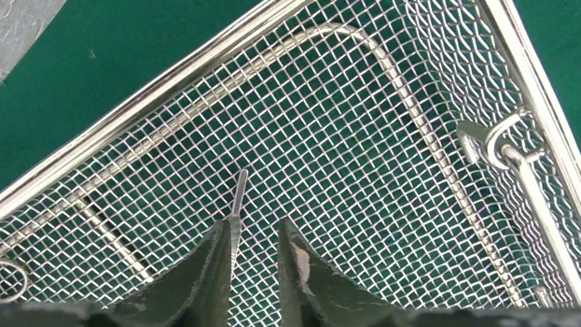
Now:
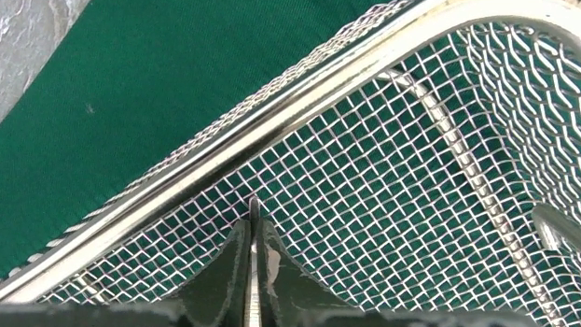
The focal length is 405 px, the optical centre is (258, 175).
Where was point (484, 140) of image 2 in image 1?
[414, 78]
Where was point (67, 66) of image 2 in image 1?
[74, 17]
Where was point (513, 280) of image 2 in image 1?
[447, 203]
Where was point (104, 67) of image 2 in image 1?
[105, 18]
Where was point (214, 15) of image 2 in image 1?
out of view
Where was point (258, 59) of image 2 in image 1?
[232, 12]
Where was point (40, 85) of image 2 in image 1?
[50, 34]
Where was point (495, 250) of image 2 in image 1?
[430, 176]
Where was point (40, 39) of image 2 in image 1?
out of view
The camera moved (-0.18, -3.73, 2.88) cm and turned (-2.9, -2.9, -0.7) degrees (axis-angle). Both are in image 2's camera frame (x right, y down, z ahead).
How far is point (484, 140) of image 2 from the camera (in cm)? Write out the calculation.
Same point in image 1: (414, 78)
Lens distortion: small
Without the rotation = (414, 78) rotated by (2.9, 2.9, 0.7) degrees = (442, 56)
Shift in y = 56 - 140 = -84 px
Pixels from centre = 56 - 175 = -119 px
Depth = (focal length * move down - pixels from centre * move ahead) / shift = (405 * (-3.73) - (-119) * 2.88) / (-84) = (-1510.65 - (-342.72)) / (-84) = -1167.93 / (-84) = 13.9 cm
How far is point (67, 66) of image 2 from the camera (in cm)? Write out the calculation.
Same point in image 1: (74, 17)
Lens distortion: small
Without the rotation = (74, 17) rotated by (2.9, 2.9, 0.7) degrees = (97, -6)
Shift in y = -6 - 66 = -72 px
Pixels from centre = -6 - 175 = -181 px
Depth = (focal length * move down - pixels from centre * move ahead) / shift = (405 * (-3.73) - (-181) * 2.88) / (-72) = (-1510.65 - (-521.28)) / (-72) = -989.37 / (-72) = 13.7 cm
